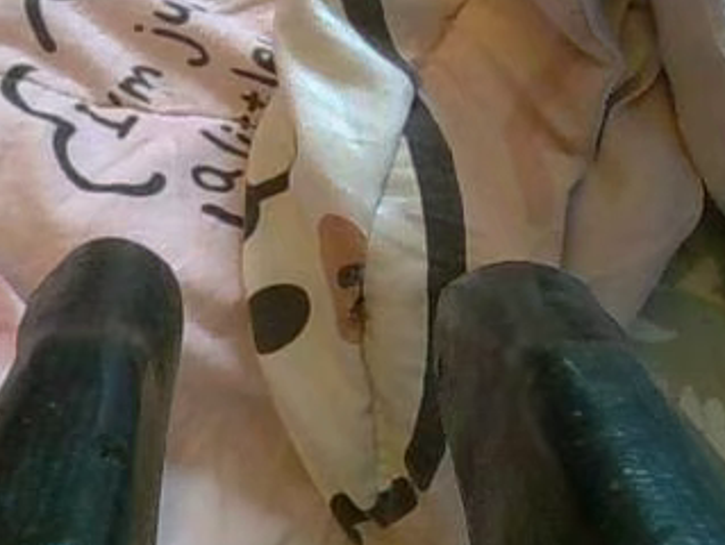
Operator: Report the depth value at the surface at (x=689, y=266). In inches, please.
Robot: About 11.5in
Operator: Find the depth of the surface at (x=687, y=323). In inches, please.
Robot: About 11.7in
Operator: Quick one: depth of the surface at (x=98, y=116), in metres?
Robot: About 0.271m
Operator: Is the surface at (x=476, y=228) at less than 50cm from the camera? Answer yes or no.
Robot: Yes
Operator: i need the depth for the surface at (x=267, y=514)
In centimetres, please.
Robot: About 25.7cm
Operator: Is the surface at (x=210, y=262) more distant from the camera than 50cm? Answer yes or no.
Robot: No
